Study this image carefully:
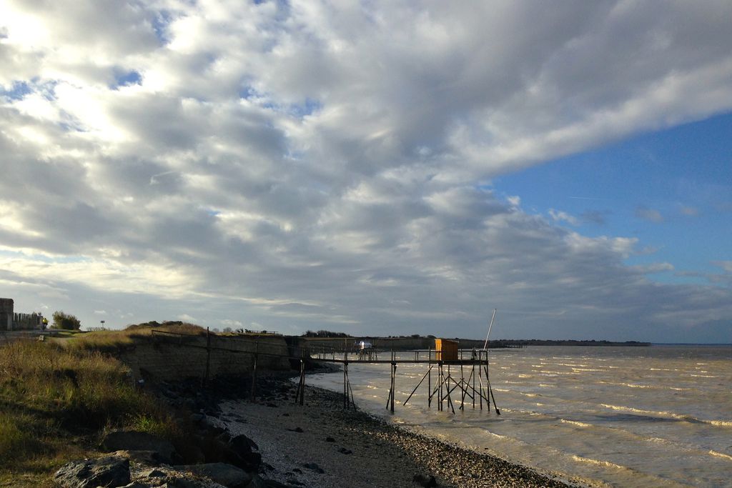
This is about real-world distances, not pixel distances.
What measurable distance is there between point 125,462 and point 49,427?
11.0 ft

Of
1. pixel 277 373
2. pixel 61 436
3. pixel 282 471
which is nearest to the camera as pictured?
pixel 61 436

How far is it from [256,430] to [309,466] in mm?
5616

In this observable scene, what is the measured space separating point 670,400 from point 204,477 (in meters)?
35.1

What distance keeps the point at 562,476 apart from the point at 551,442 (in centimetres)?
553

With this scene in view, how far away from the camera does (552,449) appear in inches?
808

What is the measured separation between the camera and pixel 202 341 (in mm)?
34031

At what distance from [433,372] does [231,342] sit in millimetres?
33642

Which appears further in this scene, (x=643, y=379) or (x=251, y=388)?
(x=643, y=379)

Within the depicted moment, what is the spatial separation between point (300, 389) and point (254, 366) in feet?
10.6

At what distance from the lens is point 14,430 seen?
9.59 metres

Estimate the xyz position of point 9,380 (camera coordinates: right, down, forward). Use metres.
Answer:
(-8.22, 3.15, 12.95)

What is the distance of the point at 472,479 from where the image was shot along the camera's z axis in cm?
1558

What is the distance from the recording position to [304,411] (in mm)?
27984

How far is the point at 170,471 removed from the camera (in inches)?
336

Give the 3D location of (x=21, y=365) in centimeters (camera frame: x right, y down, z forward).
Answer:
(-865, 305, 1409)

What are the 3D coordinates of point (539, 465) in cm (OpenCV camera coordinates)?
(554, 709, 1797)

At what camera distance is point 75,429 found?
36.3ft

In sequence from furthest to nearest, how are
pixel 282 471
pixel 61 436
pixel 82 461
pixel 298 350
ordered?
pixel 298 350
pixel 282 471
pixel 61 436
pixel 82 461

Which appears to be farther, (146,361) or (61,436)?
(146,361)

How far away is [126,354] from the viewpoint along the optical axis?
26219 millimetres

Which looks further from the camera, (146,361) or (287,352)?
(287,352)

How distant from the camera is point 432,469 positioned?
1672cm
